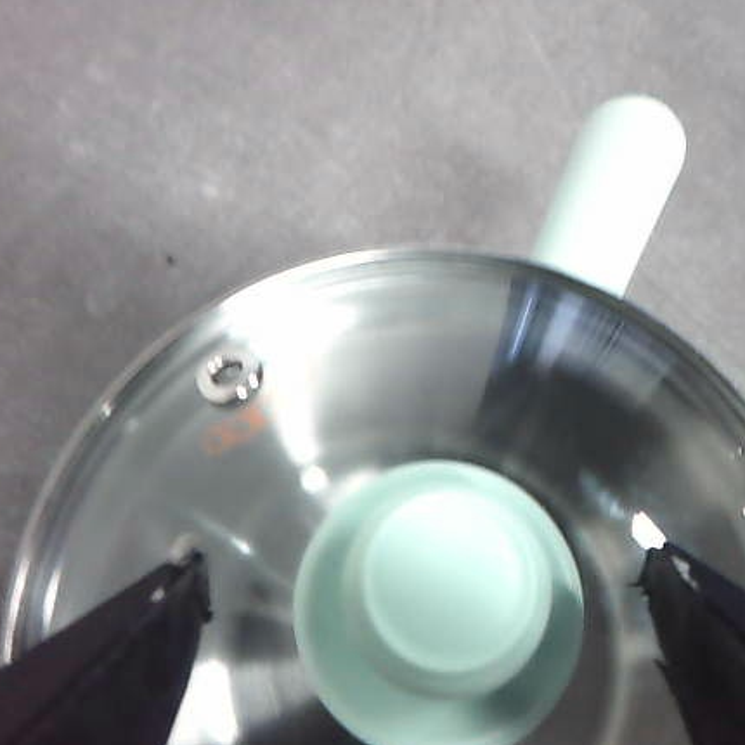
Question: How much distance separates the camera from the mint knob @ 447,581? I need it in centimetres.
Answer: I'd estimate 11.3 cm.

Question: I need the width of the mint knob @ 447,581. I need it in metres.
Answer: 0.048 m or so.

